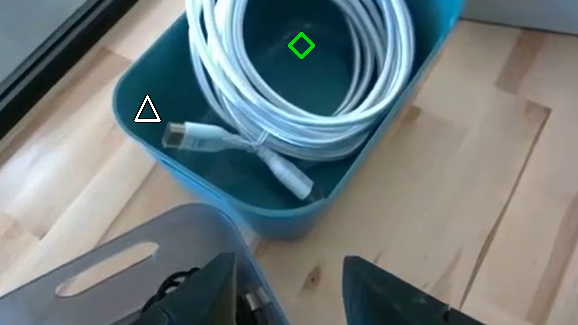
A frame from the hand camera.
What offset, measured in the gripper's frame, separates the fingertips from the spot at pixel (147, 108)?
left by 78 mm; up by 21 mm; forward by 172 mm
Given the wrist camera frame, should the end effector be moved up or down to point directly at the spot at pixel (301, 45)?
up
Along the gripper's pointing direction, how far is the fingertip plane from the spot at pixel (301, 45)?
approx. 269 mm
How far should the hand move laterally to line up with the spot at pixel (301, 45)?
right by 30 mm
